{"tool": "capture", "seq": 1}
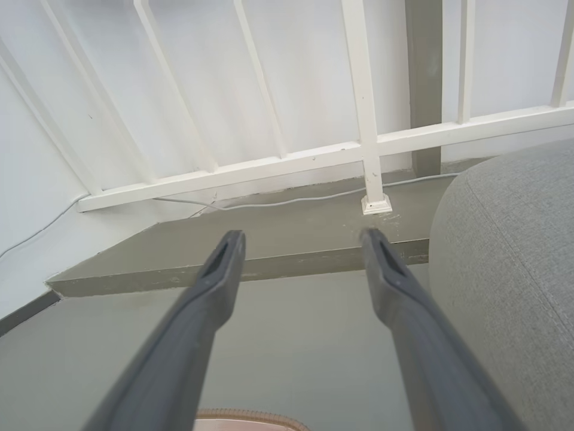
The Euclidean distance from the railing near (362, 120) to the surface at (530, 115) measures 337 mm.
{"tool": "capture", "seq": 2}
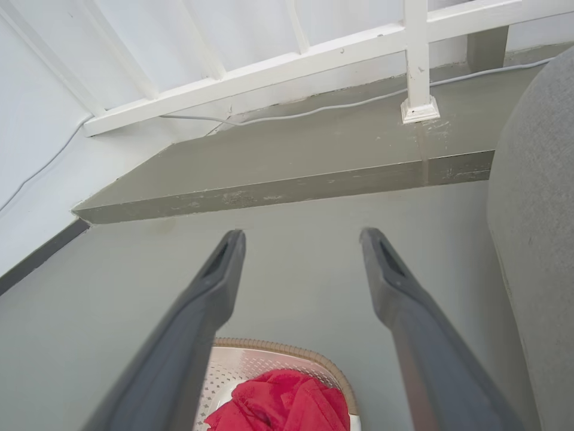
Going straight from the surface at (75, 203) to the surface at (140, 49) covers 502 mm.
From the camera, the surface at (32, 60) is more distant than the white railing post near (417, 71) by 133 mm.
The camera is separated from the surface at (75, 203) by 903 mm.
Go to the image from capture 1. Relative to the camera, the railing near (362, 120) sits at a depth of 633 mm.
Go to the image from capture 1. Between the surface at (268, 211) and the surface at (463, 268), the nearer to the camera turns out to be the surface at (463, 268).
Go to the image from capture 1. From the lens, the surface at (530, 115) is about 571 mm away.
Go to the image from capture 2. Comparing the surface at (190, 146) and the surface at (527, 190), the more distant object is the surface at (190, 146).
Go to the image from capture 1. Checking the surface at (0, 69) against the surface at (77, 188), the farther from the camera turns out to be the surface at (77, 188).
